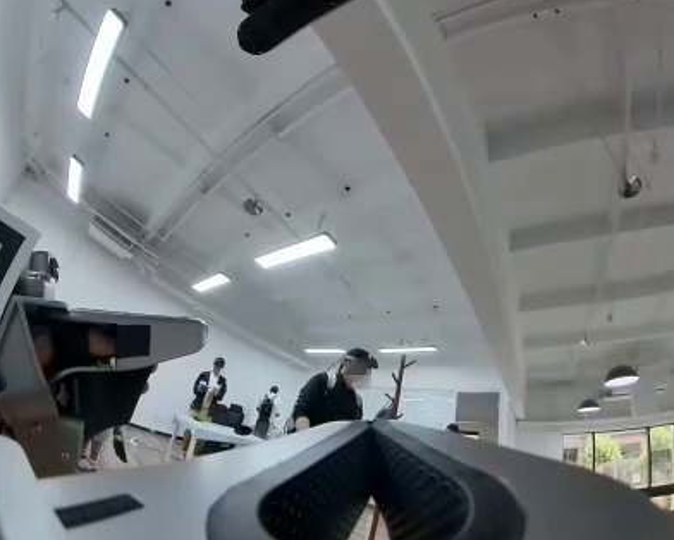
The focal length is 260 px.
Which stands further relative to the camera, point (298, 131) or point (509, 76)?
point (298, 131)

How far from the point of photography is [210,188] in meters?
3.218

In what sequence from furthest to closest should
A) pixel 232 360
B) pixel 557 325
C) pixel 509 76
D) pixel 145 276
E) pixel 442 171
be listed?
pixel 232 360
pixel 145 276
pixel 557 325
pixel 509 76
pixel 442 171

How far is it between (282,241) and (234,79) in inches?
98.09

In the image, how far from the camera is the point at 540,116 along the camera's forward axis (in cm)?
168.0

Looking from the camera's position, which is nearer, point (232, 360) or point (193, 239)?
point (193, 239)

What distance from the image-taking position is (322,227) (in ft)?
12.085

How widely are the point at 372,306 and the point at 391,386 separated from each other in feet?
5.690

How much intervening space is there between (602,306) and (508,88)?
3867 millimetres

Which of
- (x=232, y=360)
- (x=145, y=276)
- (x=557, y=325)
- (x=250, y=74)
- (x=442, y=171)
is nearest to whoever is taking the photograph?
(x=442, y=171)

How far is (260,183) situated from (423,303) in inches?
132.25

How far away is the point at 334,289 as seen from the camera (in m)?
4.971

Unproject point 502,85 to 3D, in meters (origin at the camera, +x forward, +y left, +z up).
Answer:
(1.618, -1.266, 1.525)

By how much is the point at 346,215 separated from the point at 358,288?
1719 mm

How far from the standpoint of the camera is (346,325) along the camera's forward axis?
6.179 metres

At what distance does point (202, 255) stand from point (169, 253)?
0.674 m

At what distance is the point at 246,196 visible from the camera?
3.488 meters

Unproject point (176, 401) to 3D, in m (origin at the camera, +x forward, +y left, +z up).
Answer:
(4.745, 3.484, -2.685)

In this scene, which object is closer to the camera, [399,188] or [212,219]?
[399,188]

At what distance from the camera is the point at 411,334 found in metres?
5.642

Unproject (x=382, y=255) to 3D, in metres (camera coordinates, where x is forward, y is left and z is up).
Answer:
(3.815, -0.671, 0.222)

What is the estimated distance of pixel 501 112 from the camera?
71.26 inches

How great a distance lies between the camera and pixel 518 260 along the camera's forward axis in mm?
3040
